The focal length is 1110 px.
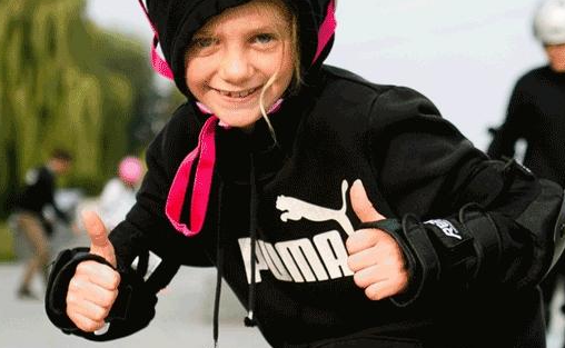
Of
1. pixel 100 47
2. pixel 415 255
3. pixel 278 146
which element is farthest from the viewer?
pixel 100 47

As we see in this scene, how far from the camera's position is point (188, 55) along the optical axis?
209 centimetres

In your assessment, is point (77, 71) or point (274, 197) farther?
point (77, 71)

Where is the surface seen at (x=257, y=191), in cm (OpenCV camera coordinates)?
(-5, 3, 217)

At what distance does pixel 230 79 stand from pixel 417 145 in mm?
364

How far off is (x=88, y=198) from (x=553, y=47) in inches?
1398

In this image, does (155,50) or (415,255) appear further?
(155,50)

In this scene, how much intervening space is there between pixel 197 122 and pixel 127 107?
98.0 ft

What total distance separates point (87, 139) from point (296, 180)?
26415 mm

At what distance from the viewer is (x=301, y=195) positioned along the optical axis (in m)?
2.12

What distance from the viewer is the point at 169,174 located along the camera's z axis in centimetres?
234

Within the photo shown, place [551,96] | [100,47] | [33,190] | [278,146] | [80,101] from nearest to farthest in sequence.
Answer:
[278,146] → [551,96] → [33,190] → [80,101] → [100,47]

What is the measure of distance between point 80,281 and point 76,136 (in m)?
25.8

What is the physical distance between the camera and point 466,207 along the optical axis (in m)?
1.95

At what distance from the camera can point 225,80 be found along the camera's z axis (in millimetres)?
2059

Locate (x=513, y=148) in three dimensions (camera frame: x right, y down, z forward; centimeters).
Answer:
(95, -10, 452)

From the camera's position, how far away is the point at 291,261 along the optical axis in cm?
216

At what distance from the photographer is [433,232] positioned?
1.84 metres

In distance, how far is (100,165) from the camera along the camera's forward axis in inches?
1215

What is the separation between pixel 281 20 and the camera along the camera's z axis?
2.05m

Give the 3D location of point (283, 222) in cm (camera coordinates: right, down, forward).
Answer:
(0, 9, 215)

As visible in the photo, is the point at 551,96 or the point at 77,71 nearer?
the point at 551,96

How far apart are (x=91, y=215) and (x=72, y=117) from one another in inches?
1010
